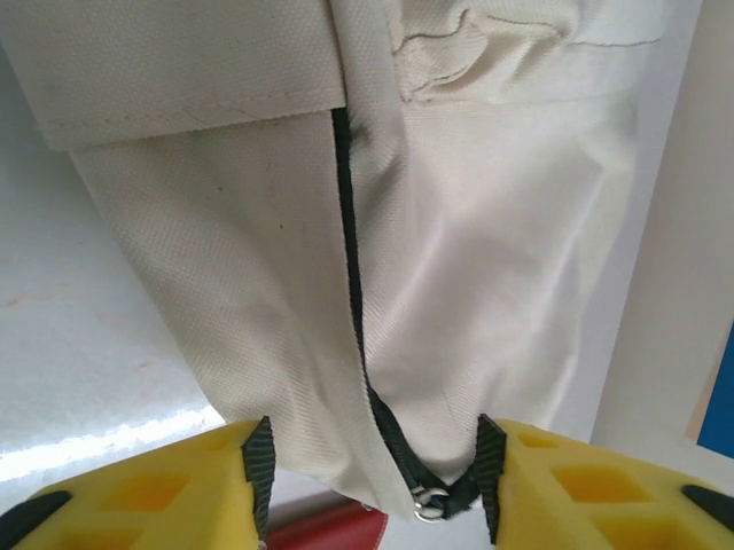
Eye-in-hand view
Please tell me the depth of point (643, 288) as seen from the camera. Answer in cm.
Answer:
Around 67.3 cm.
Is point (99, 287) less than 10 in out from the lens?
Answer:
Yes.
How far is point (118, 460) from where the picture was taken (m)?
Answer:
Around 0.148 m.
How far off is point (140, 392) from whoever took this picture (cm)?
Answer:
Around 14.8 cm.
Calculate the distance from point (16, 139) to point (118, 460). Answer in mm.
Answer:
Around 102 mm.
